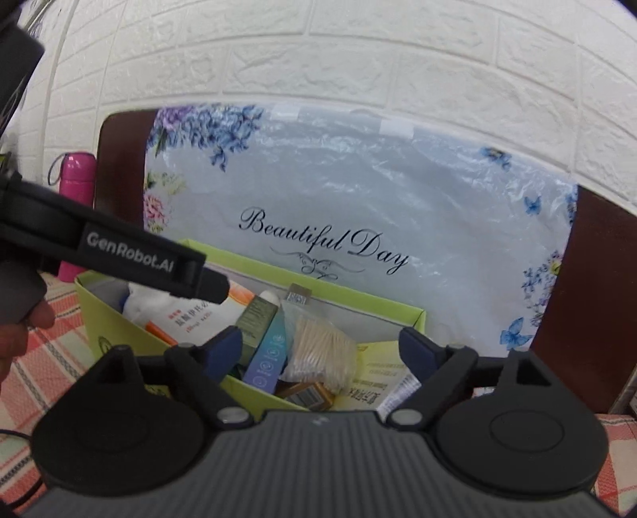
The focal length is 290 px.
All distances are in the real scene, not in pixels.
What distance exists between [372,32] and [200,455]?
335 mm

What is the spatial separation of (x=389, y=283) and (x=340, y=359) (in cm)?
10.1

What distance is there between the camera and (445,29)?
0.209 metres

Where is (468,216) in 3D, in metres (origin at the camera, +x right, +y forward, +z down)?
(0.130, 0.233, -0.035)

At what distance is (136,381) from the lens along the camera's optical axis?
62mm

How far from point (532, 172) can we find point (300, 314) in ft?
0.786

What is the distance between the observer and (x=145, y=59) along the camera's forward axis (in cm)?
31.8

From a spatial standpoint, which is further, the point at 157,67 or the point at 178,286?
the point at 157,67

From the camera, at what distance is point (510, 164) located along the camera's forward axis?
211mm

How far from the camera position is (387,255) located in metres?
0.263

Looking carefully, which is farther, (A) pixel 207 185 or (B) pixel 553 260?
(A) pixel 207 185

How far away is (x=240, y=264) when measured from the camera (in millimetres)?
311

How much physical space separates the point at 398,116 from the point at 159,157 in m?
0.280

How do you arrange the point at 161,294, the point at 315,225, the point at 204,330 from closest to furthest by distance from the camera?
the point at 204,330
the point at 161,294
the point at 315,225

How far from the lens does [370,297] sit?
0.271m

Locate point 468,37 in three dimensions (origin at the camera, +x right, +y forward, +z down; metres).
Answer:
(0.148, 0.204, -0.218)

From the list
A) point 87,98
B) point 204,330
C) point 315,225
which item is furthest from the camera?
point 87,98

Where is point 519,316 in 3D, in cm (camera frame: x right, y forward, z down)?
(19.5, 23.7, 5.7)

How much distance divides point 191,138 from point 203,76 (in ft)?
0.298

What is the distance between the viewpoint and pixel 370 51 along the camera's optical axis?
0.788ft

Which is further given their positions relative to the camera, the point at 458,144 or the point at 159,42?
the point at 159,42

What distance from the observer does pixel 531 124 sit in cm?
21.0

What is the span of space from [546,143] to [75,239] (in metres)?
0.346
